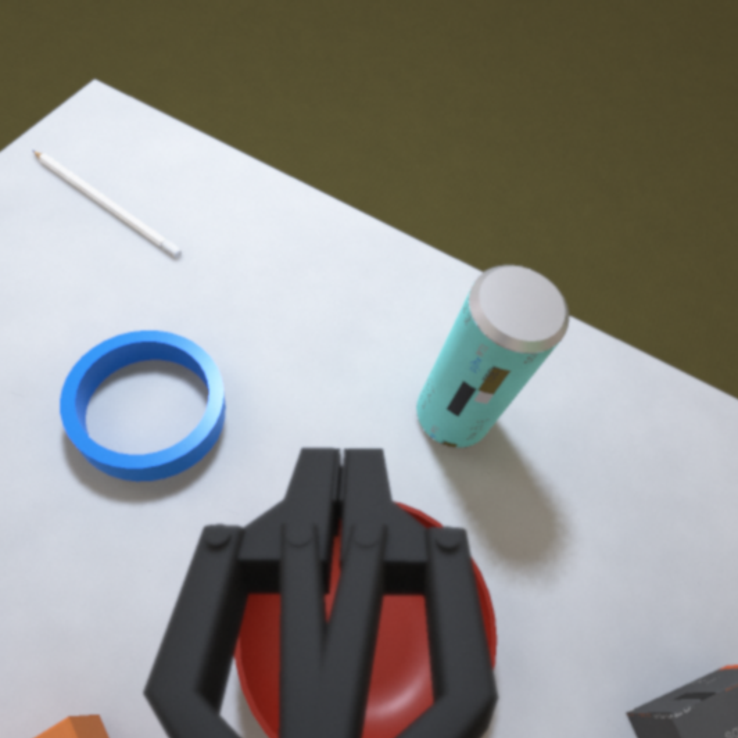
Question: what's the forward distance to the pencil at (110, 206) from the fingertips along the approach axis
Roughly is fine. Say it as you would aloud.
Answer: thirty-three centimetres

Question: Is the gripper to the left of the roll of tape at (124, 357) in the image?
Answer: no

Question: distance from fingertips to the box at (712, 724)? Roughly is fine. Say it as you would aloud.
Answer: twenty-nine centimetres

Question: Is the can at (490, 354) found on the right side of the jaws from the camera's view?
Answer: yes

